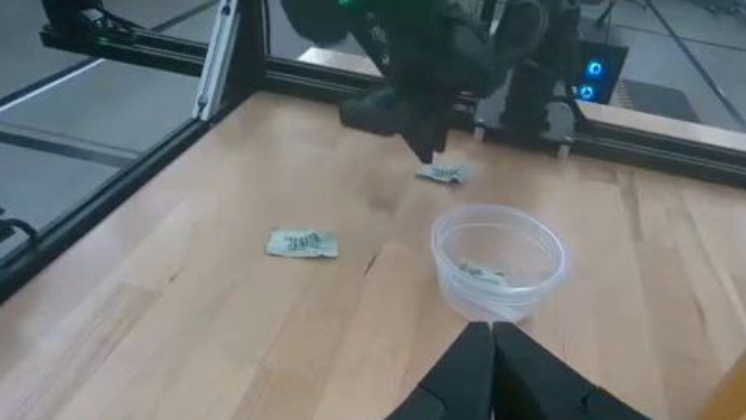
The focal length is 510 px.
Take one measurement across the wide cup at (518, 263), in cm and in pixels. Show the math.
Physical size: about 10.0 cm
Opposite edges: (435, 263), (568, 263)
Size in the image = 568 - 435 = 133 px
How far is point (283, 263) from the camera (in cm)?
41.3
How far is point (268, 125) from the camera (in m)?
0.589
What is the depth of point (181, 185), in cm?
47.4
